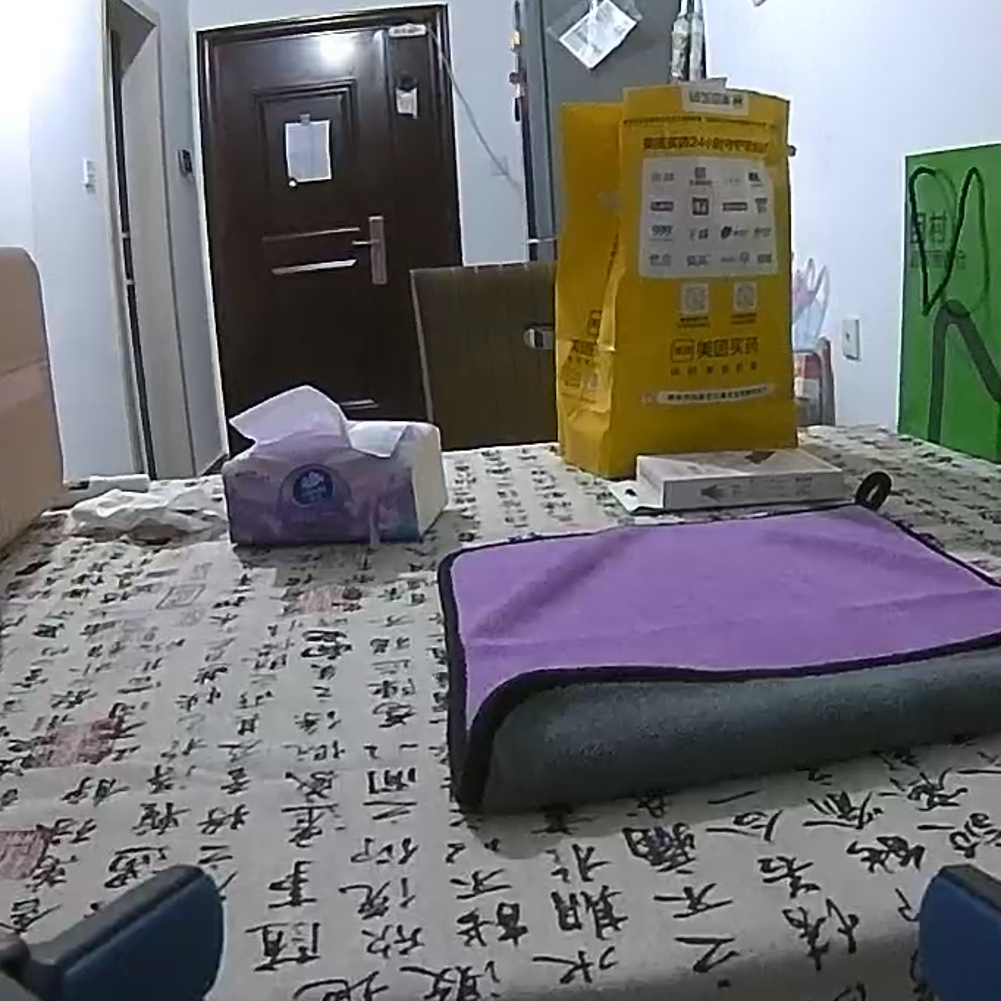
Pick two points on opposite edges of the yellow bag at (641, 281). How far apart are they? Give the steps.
Real size ≈ 19.3 cm
Edges: (557, 284), (790, 277)
Size in the image = √((790 - 557)² + (284 - 277)²) = 233 px
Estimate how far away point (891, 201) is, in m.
1.973
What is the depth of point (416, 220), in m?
4.800
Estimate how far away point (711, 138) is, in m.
0.775
